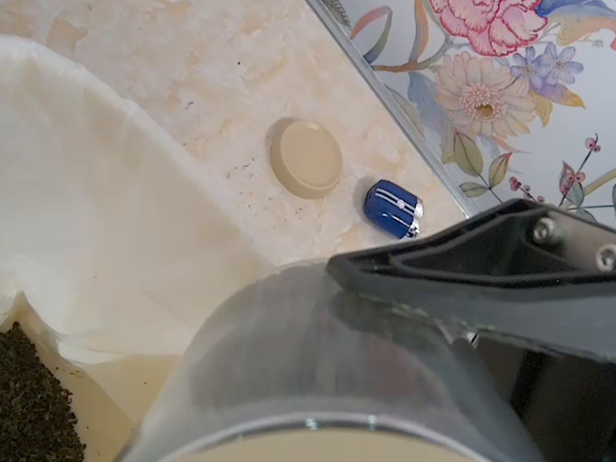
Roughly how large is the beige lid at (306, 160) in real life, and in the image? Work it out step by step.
Actual size ≈ 9.1 cm
Edge pixels: (306, 121), (306, 198)
Apparent size = 198 − 121 = 77 px
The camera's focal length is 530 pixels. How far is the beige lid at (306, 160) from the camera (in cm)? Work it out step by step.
Distance from the camera = focal length × actual size ÷ apparent size = 530 × 9.1 ÷ 77 = 62.6 cm
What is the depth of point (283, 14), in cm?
64.9
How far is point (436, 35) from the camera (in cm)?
68.1
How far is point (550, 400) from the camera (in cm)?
15.2
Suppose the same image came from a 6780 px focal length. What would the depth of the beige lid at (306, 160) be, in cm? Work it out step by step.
Distance from the camera = focal length × actual size ÷ apparent size = 6780 × 9.1 ÷ 77 = 801.3 cm
